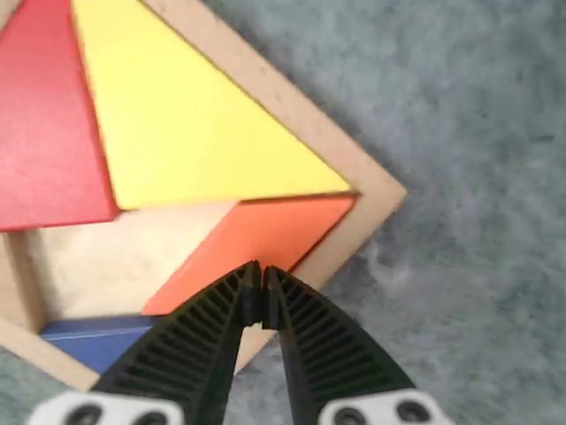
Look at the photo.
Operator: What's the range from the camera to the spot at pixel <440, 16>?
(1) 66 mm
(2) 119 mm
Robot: (2) 119 mm
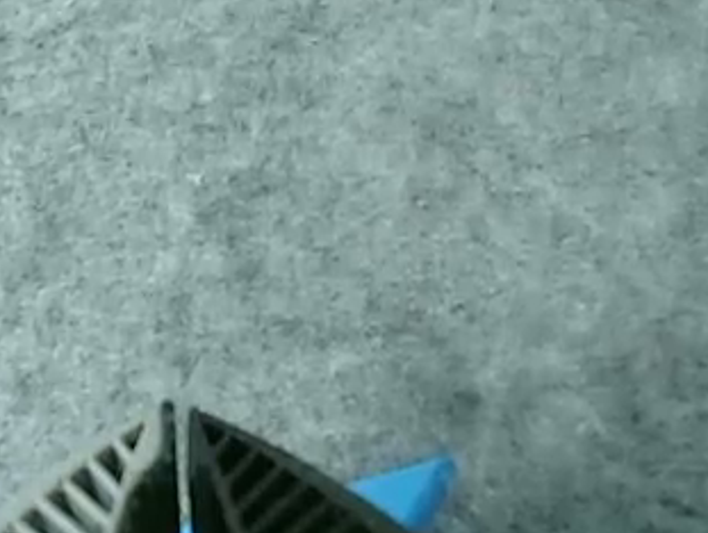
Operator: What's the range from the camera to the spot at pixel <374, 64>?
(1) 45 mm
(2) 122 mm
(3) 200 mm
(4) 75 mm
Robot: (3) 200 mm
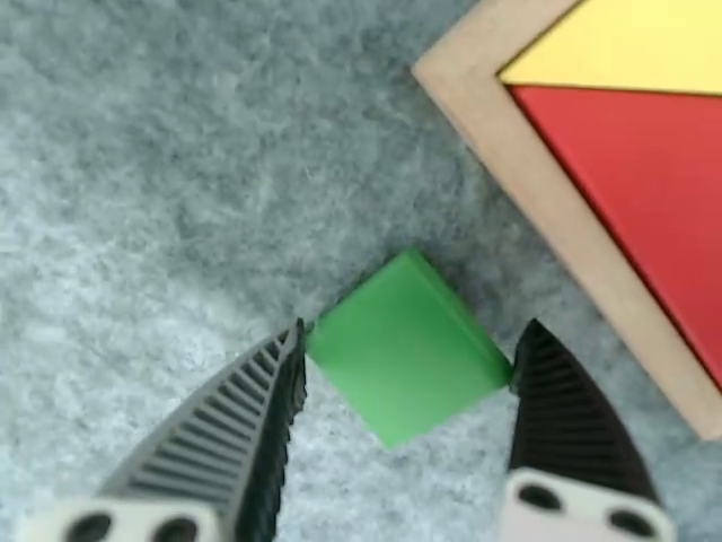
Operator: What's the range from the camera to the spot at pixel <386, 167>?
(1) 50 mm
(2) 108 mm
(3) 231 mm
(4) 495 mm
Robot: (2) 108 mm
